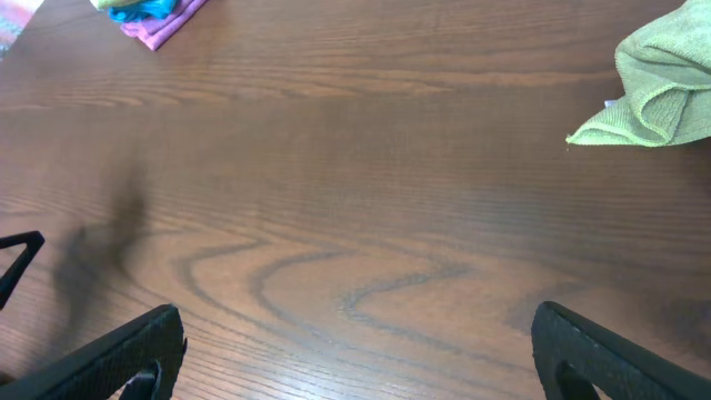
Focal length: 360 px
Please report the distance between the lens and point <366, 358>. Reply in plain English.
From where the picture was taken, point <366, 358> is about 11.4 in away.

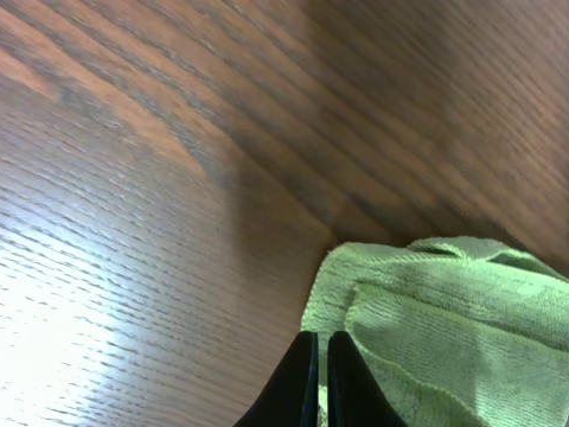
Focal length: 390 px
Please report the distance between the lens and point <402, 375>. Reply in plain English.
From where the picture was taken, point <402, 375> is about 7.0 in away.

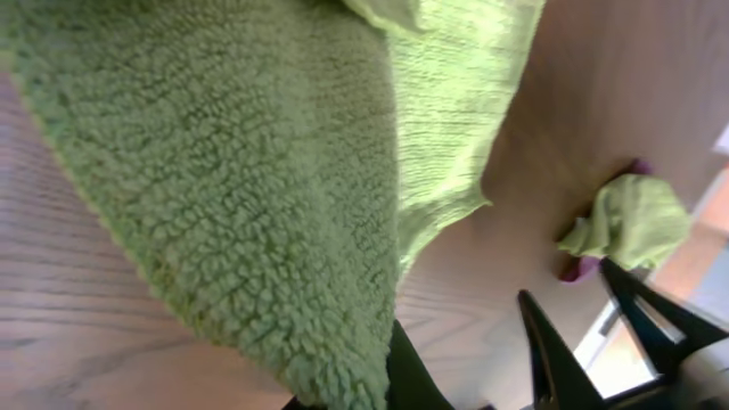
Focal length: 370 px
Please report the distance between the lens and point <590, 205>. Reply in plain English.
From where the picture was taken, point <590, 205> is about 20.2 in away.

